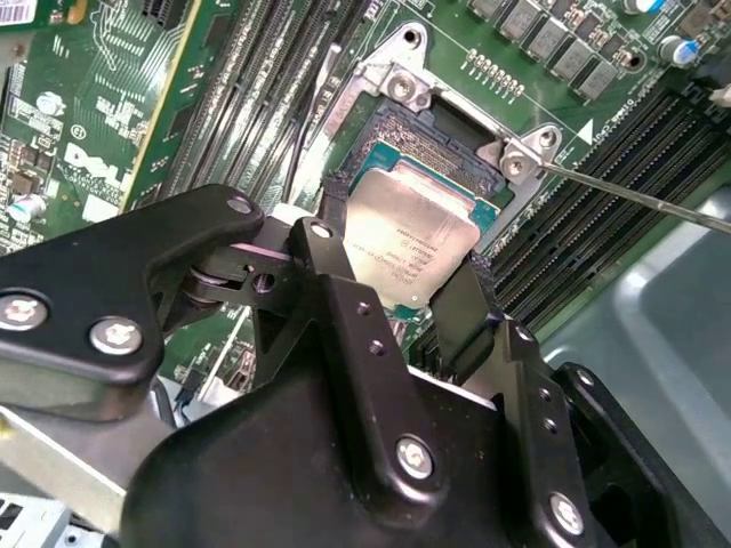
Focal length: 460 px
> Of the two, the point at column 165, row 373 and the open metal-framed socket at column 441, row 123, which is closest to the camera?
open metal-framed socket at column 441, row 123
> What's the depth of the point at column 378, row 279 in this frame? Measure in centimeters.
15.1
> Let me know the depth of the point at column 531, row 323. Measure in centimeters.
19.2
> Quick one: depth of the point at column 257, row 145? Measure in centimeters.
15.6
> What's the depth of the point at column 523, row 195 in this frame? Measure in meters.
0.161
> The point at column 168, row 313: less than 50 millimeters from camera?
no
